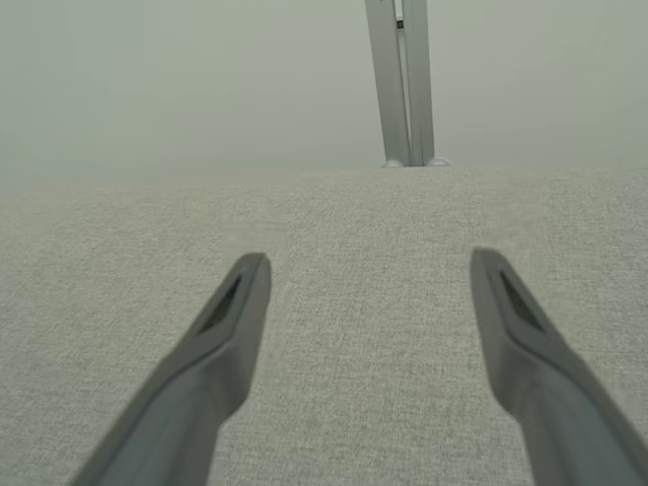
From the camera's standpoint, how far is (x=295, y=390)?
24.0cm

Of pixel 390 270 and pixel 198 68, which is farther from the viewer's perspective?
pixel 198 68

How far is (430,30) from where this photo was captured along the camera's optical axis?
63.5 cm

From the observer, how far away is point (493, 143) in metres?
0.693

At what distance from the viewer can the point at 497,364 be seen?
85 millimetres

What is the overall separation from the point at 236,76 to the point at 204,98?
0.071 metres

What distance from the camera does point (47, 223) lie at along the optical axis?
1.491 ft

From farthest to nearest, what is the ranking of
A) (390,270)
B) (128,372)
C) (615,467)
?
(390,270) → (128,372) → (615,467)

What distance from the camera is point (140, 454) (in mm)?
65

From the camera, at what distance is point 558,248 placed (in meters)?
0.293

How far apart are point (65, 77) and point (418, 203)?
2.381 feet

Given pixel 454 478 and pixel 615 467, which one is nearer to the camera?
pixel 615 467

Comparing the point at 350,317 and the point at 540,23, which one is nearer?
the point at 350,317

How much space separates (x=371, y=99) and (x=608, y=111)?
1.037 feet

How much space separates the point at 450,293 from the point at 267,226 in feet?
0.512

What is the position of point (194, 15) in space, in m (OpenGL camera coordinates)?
(-0.184, 0.326, -0.713)

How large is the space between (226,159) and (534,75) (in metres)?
0.490

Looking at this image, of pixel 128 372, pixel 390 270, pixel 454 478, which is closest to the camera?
pixel 454 478

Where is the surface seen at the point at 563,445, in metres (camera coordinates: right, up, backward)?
(0.033, -0.028, -0.067)

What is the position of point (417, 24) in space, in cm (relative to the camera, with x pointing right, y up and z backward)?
(12.3, 28.5, -63.5)

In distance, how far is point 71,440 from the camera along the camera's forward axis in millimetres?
242

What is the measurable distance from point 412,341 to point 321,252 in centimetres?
10.2

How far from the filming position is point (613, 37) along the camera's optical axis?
57.4 cm
